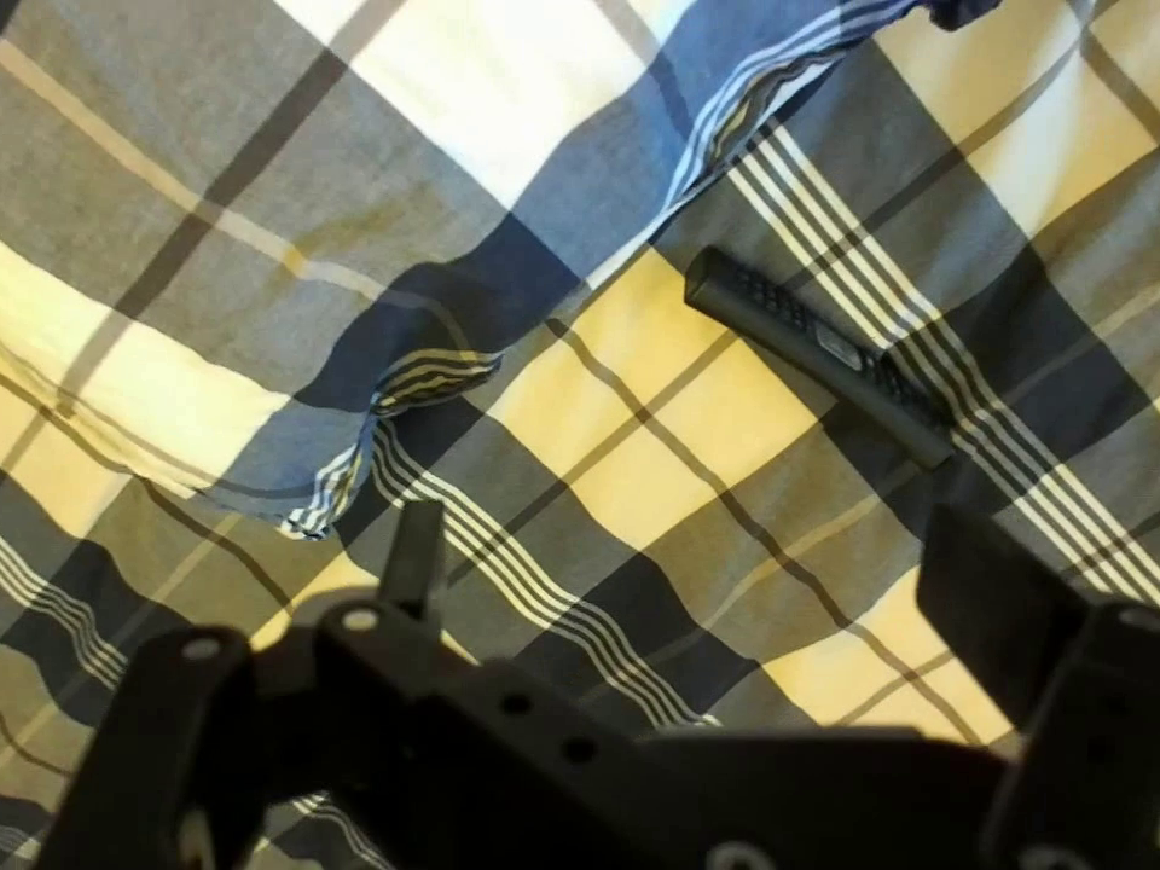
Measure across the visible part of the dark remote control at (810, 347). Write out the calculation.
Physical size ≈ 18.8 cm
Endpoints: (691, 265), (950, 444)
Apparent size = √((950 − 691)² + (444 − 265)²) = 315 px
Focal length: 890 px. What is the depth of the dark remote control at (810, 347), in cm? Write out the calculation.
Distance = focal length × physical size / apparent size = 890 × 18.8 / 315 = 53.1 cm
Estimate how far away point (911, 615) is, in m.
0.62
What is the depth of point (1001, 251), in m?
0.50
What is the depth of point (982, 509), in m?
0.58
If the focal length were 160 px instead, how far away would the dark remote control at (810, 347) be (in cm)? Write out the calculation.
Distance = focal length × physical size / apparent size = 160 × 18.8 / 315 = 9.5 cm
